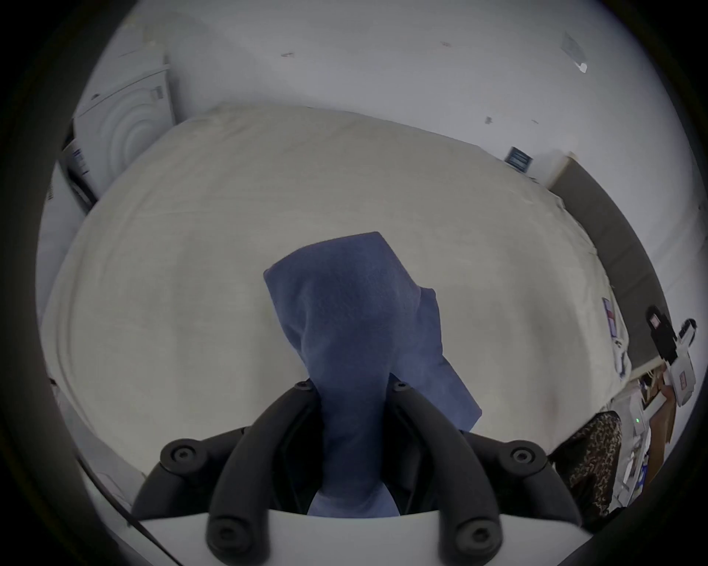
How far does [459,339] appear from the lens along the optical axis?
26.1 centimetres

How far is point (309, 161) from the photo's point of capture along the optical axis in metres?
0.410

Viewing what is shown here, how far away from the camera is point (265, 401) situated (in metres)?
0.188

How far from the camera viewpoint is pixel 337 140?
0.497 metres

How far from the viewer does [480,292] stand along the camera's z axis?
0.310 m

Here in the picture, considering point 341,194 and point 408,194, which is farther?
point 408,194

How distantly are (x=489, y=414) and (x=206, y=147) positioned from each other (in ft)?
2.832

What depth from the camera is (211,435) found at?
6.05 inches

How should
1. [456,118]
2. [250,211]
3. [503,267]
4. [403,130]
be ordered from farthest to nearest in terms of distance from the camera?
1. [456,118]
2. [403,130]
3. [503,267]
4. [250,211]

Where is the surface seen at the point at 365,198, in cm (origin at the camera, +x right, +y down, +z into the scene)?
(2.1, -16.0, 36.8)

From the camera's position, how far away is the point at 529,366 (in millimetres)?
256

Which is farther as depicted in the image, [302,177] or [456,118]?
[456,118]

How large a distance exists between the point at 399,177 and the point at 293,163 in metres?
0.240

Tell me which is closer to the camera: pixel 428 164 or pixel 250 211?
pixel 250 211

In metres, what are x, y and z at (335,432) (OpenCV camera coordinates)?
(-0.009, 0.070, 0.083)

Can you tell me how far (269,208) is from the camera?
1.044 feet

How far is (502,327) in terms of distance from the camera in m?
0.285

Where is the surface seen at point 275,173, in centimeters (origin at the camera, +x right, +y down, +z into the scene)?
(-16.1, -22.5, 37.0)

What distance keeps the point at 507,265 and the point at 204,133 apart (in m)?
0.964

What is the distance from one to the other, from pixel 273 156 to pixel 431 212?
377mm

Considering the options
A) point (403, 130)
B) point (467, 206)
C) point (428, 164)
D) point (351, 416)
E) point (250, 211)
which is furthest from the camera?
point (403, 130)

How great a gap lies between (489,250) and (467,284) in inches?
4.97

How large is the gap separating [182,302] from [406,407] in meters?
0.290
